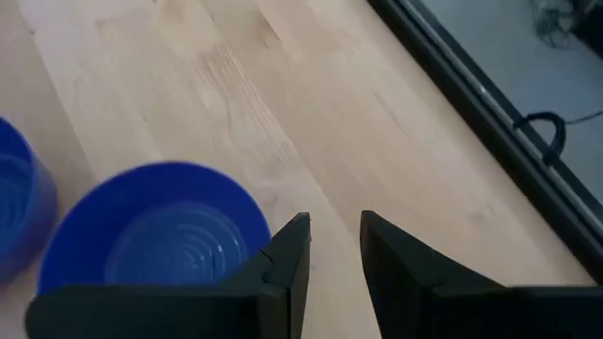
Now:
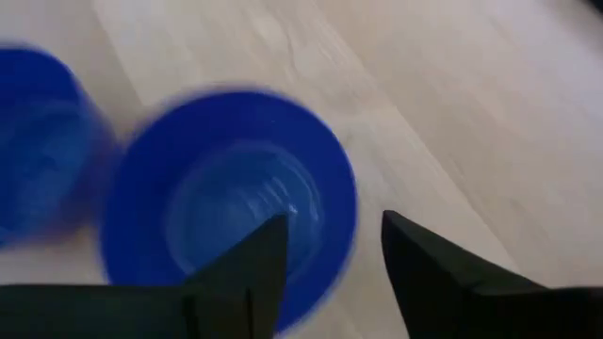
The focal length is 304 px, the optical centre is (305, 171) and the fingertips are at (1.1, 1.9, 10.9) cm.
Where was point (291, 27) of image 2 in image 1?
[232, 101]
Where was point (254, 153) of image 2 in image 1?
[187, 210]
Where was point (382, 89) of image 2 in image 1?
[303, 159]
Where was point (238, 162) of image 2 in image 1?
[172, 217]
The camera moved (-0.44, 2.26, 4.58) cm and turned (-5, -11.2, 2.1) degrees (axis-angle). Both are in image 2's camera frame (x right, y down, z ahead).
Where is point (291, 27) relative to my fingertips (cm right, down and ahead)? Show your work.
Match in image 1: (232, 101)
Lens distortion: small
Without the rotation = (232, 101) rotated by (5, 11.2, -2.1) degrees = (289, 76)
Parallax in y = 76 − 27 = 49 px
Pixels from centre = 76 − 171 = -95 px
Depth = (focal length × move down − pixels from centre × move ahead) / parallax = (304 × 2.26 − (-95) × 4.58) / 49 = (687.04 − (-435.1)) / 49 = 1122.14 / 49 = 22.9 cm
Right of the camera = (x − centre x) × depth / focal length = (291 − 305) × 22.9 / 304 = -1.1 cm
Down from the camera = (y − centre y) × depth / focal length = (27 − 171) × 22.9 / 304 = -10.8 cm
From the fingertips = (right, down, depth) − fingertips = (-1.1, -10.8, 22.9) − (1.1, 1.9, 10.9) = (-2.2, -12.7, 12.0) cm
Would closing now pinch that exact spot? no
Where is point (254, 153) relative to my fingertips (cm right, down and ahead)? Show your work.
Match in image 1: (187, 210)
Lens distortion: small
Without the rotation = (187, 210) rotated by (5, 11.2, -2.1) degrees = (253, 185)
Parallax in y = 185 − 153 = 32 px
Pixels from centre = 185 − 171 = 14 px
Depth = (focal length × move down − pixels from centre × move ahead) / parallax = (304 × 2.26 − 14 × 4.58) / 32 = (687.04 − 64.12) / 32 = 622.92 / 32 = 19.5 cm
Right of the camera = (x − centre x) × depth / focal length = (254 − 305) × 19.5 / 304 = -3.3 cm
Down from the camera = (y − centre y) × depth / focal length = (153 − 171) × 19.5 / 304 = -1.2 cm
From the fingertips = (right, down, depth) − fingertips = (-3.3, -1.2, 19.5) − (1.1, 1.9, 10.9) = (-4.4, -3.1, 8.6) cm
Would closing now pinch that exact spot? no
